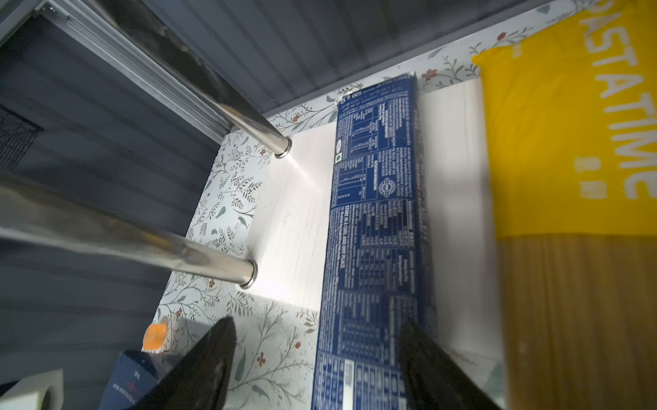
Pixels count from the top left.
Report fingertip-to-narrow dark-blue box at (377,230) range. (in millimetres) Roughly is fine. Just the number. 82
